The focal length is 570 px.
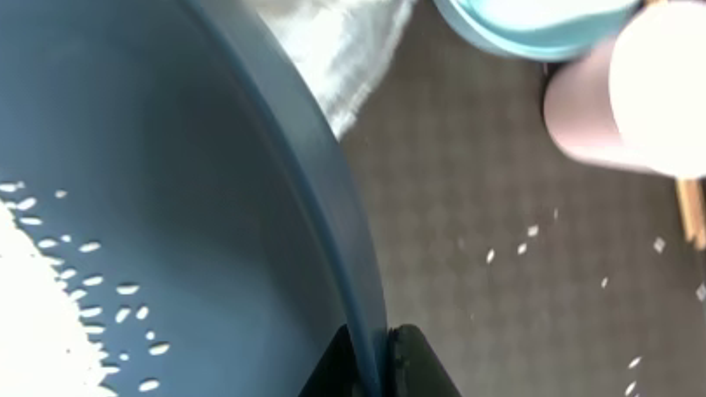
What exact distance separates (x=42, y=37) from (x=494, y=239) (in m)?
0.25

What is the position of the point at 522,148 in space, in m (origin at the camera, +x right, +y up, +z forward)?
(0.097, 0.029, 0.319)

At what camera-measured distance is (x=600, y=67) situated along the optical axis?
24.2 centimetres

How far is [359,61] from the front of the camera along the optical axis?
286 millimetres

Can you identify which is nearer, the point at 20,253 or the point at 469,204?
the point at 20,253

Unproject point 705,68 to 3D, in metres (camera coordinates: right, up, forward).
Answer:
(0.157, 0.058, 0.242)

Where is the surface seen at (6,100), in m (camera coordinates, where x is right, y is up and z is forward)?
(-0.086, 0.025, 0.141)

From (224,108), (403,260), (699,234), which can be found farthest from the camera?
(699,234)

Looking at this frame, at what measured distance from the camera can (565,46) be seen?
0.27 m

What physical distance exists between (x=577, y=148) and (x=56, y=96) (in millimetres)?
252

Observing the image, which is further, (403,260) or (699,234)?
(699,234)

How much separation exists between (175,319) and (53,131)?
5.6 cm

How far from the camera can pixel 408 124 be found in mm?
309

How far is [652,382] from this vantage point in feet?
1.09

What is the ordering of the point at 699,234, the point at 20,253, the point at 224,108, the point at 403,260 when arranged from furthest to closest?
the point at 699,234 > the point at 403,260 > the point at 20,253 > the point at 224,108

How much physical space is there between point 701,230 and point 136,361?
0.32 meters

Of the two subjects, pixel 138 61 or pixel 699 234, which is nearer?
pixel 138 61

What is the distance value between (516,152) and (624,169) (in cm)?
6.9

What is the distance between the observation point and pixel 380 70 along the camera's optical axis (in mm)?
287

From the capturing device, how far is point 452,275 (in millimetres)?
314

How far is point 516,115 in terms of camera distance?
31.8 cm

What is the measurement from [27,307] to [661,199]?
0.33 meters

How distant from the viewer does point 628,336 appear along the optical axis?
33.0cm
